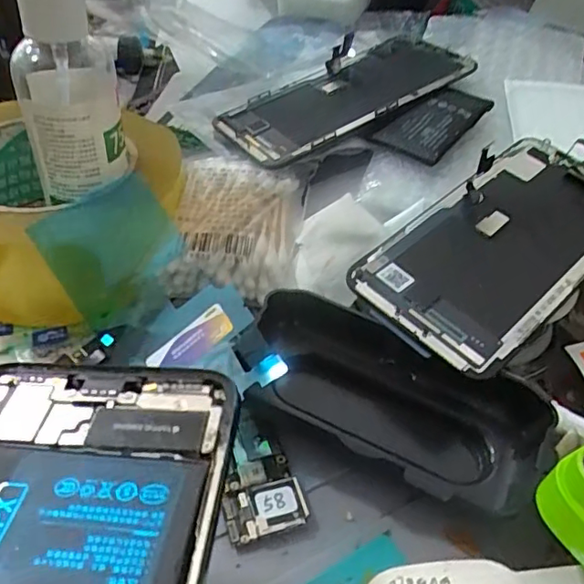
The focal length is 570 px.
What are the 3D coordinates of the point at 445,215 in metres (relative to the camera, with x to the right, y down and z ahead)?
(0.068, -0.034, 0.252)

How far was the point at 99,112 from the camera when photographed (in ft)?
0.722

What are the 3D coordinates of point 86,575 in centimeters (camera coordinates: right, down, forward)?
(-3.8, 5.2, 10.4)

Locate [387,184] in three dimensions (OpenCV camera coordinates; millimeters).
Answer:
(47, -53, 279)

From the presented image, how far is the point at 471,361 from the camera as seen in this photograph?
0.665 ft

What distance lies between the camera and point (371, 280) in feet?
0.739

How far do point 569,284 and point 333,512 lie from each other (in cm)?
12.9

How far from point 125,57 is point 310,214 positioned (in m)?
0.216

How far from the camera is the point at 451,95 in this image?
30.9cm

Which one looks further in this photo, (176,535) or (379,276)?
(379,276)

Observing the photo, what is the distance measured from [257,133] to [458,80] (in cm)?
11.7

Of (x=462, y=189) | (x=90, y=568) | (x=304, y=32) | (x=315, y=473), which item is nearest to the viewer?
(x=90, y=568)

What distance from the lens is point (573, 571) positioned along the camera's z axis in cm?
17.5

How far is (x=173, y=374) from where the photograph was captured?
144 millimetres

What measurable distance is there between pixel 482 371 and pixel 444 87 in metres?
0.181

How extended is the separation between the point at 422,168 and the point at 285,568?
193 mm

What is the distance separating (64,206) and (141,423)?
0.134 metres

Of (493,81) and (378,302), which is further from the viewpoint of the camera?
(493,81)

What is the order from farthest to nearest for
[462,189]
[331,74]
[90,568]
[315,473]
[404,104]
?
[331,74] > [404,104] > [462,189] > [315,473] > [90,568]

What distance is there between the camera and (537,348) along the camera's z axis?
0.808 ft

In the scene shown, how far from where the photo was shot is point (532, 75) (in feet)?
1.070

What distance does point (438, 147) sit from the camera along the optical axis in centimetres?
28.5

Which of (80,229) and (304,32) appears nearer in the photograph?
(80,229)
